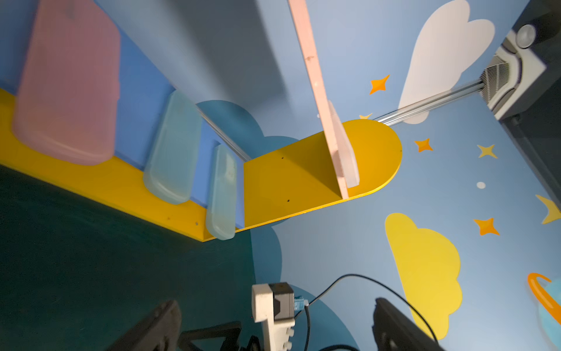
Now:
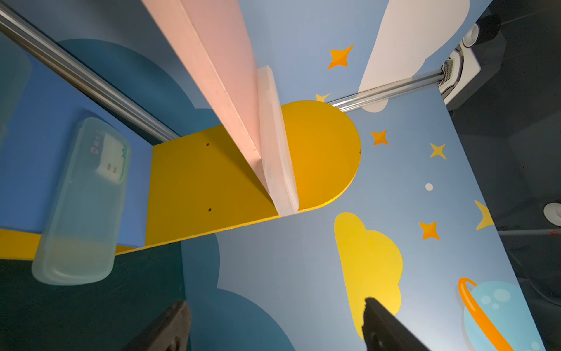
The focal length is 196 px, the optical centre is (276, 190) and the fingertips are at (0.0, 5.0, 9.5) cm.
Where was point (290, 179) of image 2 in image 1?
[354, 161]
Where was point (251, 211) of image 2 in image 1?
[319, 199]
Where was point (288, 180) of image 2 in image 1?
[354, 161]
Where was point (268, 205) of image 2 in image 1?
[332, 194]
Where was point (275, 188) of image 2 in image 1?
[346, 165]
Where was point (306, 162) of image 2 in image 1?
[359, 161]
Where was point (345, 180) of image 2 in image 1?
[392, 170]
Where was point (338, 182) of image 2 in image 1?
[386, 172]
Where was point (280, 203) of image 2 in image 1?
[348, 176]
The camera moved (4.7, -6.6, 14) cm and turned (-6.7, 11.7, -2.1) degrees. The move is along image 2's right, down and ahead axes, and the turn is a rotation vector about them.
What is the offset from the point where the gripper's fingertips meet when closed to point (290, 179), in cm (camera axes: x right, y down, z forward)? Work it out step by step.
In image 1: (354, 161)
Lens distortion: small, but non-square pixels can throw off triangulation
Depth ~ 18.3 cm
Right of the camera = (x - centre x) * depth / focal length = (290 - 276) * 18.3 / 196 = 1.3 cm
Down from the camera = (y - centre y) * depth / focal length = (179 - 190) * 18.3 / 196 = -1.0 cm
From the fingertips = (right, down, depth) - fingertips = (1.3, -1.0, 18.3) - (0.0, 5.0, 9.5) = (1.3, -6.0, 8.8) cm
Is that point where the fingertips would close? no
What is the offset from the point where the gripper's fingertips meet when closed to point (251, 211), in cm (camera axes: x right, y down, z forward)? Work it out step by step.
In image 1: (319, 199)
Lens distortion: small
With the camera's turn undone = (319, 199) rotated by (6.7, -11.7, 2.1) degrees = (278, 177)
Disparity in y = 177 - 211 = -34 px
Pixels from centre = 177 - 190 = -13 px
Depth = (focal length * move down - pixels from centre * move ahead) / disparity = (196 * (-6.6) - (-13) * 14) / (-34) = (-1293.6 - (-182)) / (-34) = -1111.6 / (-34) = 32.7 cm
Right of the camera ~ -4.2 cm
Down from the camera ~ 3.3 cm
From the fingertips = (right, down, depth) - fingertips = (-4.2, 3.3, 32.7) - (0.0, 5.0, 9.5) = (-4.2, -1.7, 23.2) cm
Is that point where the fingertips would close? no
